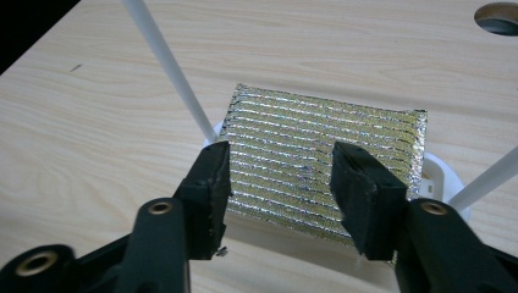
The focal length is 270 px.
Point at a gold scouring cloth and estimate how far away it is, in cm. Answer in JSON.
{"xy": [282, 128], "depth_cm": 17.0}
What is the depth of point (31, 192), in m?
0.237
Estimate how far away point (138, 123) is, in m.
0.257
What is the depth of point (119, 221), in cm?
20.6
